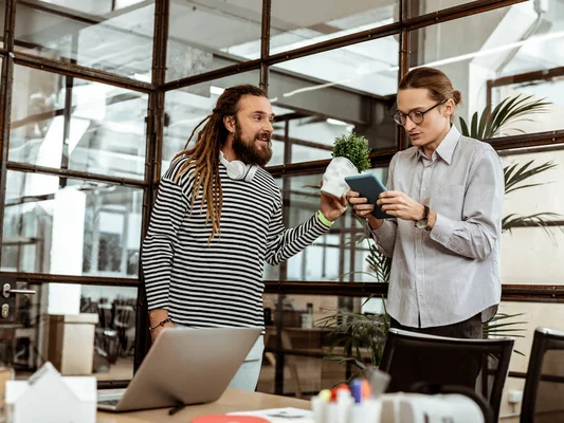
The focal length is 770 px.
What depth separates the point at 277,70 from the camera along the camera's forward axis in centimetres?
391

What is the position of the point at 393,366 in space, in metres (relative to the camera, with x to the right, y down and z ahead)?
(0.27, 0.38, 1.87)

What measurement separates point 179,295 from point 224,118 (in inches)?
26.3

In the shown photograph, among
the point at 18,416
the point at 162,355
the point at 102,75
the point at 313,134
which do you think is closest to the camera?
the point at 18,416

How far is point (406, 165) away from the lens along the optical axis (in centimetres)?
263

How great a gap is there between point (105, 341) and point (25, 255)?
2.14 ft

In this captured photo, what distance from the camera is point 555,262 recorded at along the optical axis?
2.73 meters

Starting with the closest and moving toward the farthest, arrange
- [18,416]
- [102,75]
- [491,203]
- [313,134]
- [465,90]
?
[18,416]
[491,203]
[465,90]
[313,134]
[102,75]

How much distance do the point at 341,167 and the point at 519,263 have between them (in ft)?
2.63

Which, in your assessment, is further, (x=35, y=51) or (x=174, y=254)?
(x=35, y=51)

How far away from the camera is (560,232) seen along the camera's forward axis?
8.91ft

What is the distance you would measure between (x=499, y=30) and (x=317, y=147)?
1018 millimetres

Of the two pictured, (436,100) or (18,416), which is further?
(436,100)

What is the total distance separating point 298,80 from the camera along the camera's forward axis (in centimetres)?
379

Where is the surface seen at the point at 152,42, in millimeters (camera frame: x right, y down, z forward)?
(-767, -1002, 4587)

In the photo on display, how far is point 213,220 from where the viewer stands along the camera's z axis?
262 cm

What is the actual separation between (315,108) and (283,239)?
105cm

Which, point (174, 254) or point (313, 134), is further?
point (313, 134)

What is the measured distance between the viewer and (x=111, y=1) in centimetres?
443

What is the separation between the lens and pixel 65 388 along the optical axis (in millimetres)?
1208

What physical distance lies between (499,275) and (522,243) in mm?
223

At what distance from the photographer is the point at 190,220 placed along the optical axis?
2672 millimetres

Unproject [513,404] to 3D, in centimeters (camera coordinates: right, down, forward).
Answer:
(69, 57, 229)
